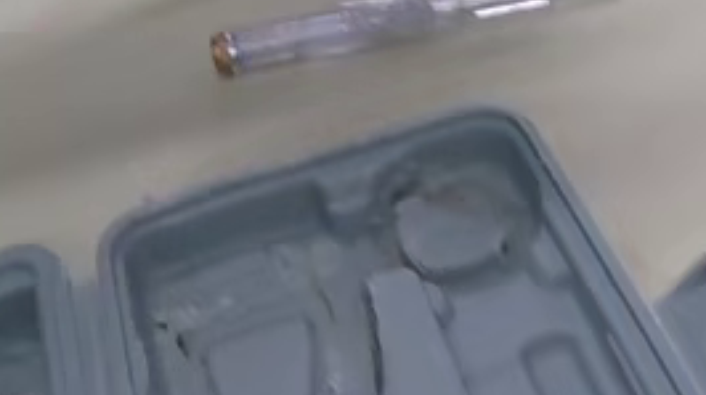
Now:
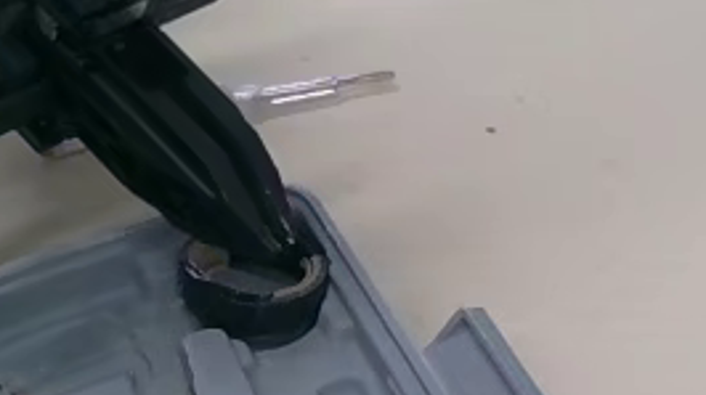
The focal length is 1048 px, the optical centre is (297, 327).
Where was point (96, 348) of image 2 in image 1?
[271, 286]
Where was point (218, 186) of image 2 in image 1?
moved
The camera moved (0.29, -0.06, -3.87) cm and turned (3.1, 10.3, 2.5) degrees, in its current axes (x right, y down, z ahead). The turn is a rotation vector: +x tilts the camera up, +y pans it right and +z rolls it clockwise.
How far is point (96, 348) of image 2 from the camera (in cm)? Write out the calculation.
Same point in image 1: (271, 286)
Lens distortion: small
Corrected for the turn = (271, 286) rotated by (-3.1, -10.3, -2.5) degrees = (79, 348)
Parallax in x = 79 - 96 = -17 px
Pixels from centre = 79 - 297 = -218 px
Depth = (focal length * move right - pixels from centre * move ahead) / parallax = (1048 * 0.29 - (-218) * (-3.87)) / (-17) = (303.92 - 843.66) / (-17) = -539.74 / (-17) = 31.7 cm
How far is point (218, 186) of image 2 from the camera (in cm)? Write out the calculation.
Same point in image 1: it moved, so can't triangulate
Depth: about 28.5 cm
